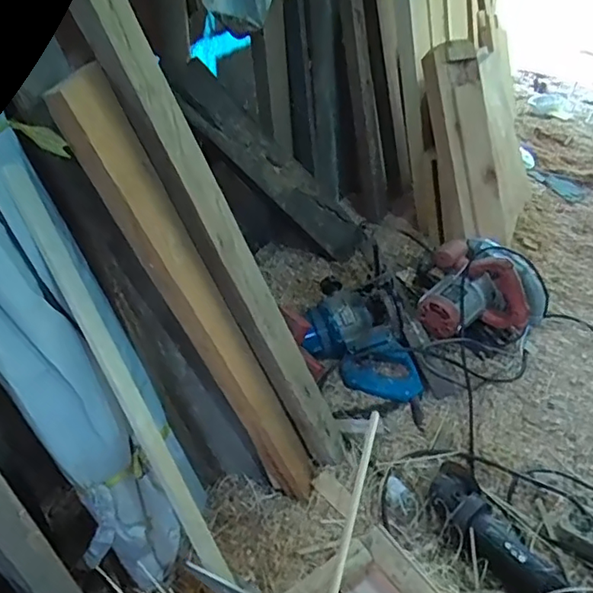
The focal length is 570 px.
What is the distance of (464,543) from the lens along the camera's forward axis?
2.676 feet

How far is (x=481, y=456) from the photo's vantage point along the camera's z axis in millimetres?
986

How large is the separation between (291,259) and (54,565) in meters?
0.894

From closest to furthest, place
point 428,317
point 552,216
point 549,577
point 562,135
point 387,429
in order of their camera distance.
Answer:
point 549,577
point 387,429
point 428,317
point 552,216
point 562,135

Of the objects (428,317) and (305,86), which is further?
(305,86)

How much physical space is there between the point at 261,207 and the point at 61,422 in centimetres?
81.2

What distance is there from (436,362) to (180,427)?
1.625 ft

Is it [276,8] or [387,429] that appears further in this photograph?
[276,8]

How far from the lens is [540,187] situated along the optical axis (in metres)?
1.822

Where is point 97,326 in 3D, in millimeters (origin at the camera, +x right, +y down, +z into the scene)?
(-232, 35, 660)

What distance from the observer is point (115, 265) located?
715 mm

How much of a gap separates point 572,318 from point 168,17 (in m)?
1.095

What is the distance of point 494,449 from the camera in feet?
3.293

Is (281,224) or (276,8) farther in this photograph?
(281,224)

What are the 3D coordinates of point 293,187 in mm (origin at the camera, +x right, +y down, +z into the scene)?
(-6, -250, 1295)

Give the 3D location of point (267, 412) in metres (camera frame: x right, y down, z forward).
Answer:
(-0.043, 0.172, 0.839)

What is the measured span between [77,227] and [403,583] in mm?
541

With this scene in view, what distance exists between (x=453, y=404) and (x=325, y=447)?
27.7 cm

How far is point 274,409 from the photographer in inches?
33.99

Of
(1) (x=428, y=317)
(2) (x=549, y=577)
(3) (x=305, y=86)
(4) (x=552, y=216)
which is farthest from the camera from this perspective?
(4) (x=552, y=216)

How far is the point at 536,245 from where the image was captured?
156.0cm

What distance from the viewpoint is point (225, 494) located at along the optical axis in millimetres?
925

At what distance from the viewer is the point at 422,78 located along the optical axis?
50.01 inches
